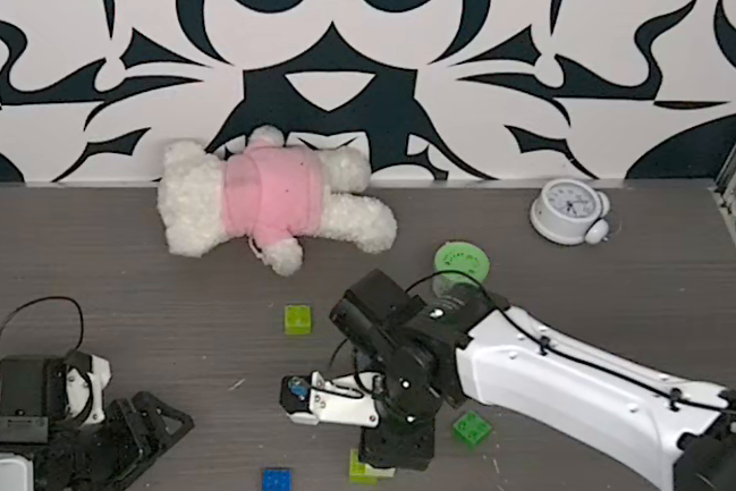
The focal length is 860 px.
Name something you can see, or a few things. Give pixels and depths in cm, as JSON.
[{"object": "green lego brick", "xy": [470, 431], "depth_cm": 96.8}, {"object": "white alarm clock", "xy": [564, 210], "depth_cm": 115.9}, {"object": "white plush teddy pink shirt", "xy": [275, 196], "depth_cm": 109.6}]
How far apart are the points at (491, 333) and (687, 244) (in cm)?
69.2
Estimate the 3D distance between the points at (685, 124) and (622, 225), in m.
0.182
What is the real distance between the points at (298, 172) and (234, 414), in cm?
31.7
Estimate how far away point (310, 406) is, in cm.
79.7
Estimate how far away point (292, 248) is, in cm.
112.1
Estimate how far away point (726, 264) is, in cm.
119.1
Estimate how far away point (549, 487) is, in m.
0.943
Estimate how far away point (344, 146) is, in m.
1.226
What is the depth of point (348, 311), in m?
0.743
